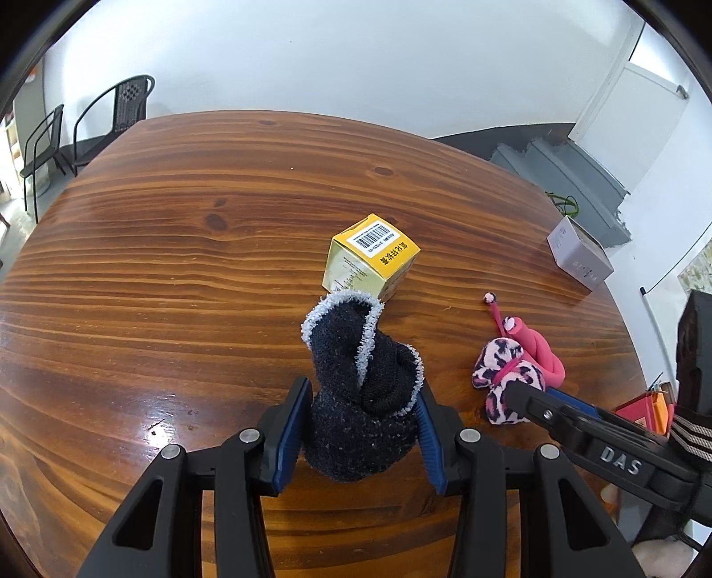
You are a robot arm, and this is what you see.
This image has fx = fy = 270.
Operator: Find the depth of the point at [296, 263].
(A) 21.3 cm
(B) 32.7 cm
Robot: (A)
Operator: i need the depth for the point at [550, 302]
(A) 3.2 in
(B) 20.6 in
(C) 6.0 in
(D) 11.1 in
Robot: (D)
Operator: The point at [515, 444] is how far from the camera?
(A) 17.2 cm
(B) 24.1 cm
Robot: (A)
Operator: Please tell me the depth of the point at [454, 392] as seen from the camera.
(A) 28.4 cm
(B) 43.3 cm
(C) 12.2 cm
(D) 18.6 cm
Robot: (D)
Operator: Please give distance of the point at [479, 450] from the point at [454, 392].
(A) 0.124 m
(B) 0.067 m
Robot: (A)
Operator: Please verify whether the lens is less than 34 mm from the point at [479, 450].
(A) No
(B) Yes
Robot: (A)
